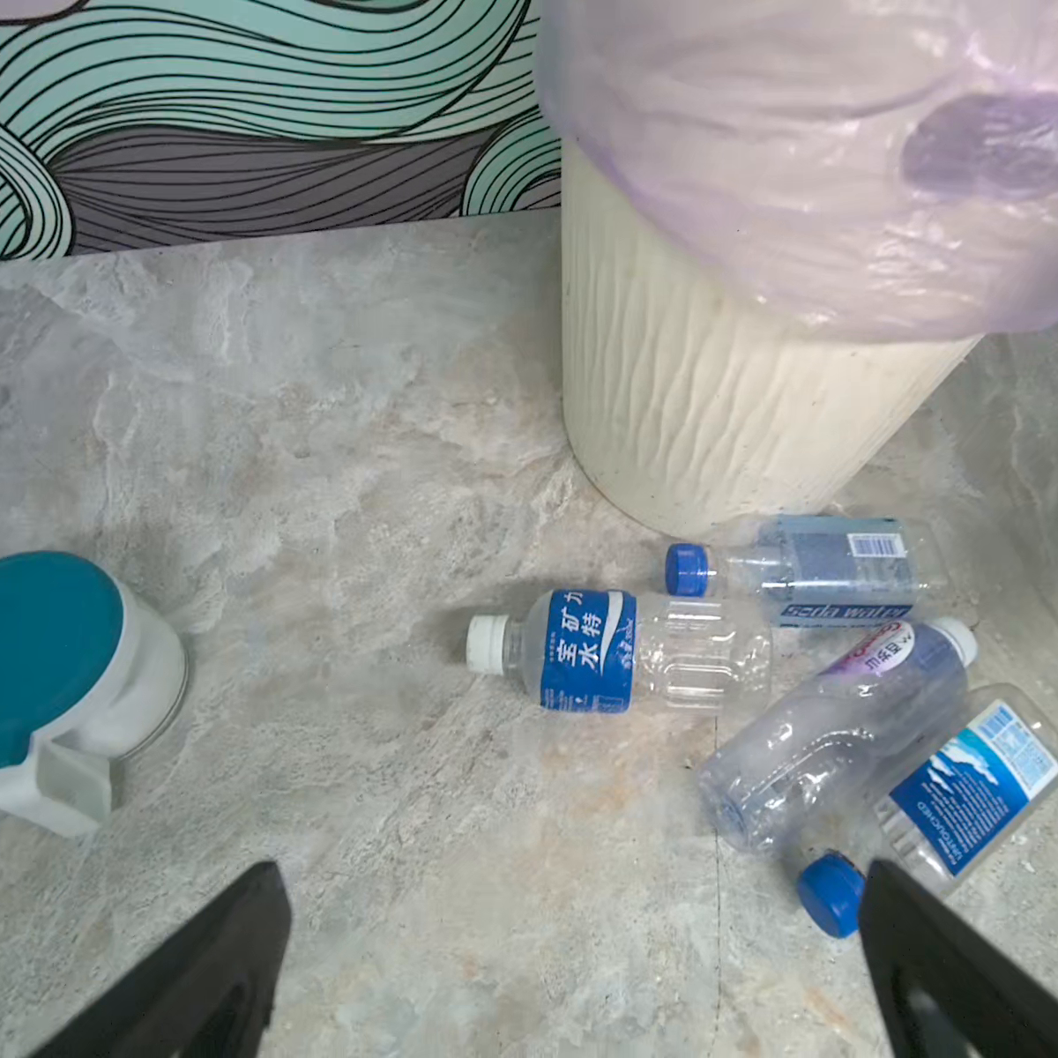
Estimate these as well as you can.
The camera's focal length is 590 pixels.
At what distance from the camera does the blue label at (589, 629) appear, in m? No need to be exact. Roughly 0.31 metres from the viewpoint.
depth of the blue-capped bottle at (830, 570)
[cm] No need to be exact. The depth is 34 centimetres.
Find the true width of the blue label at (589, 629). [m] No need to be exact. It measures about 0.05 metres.
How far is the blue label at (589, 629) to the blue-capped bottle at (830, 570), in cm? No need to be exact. Somewhere around 15 centimetres.
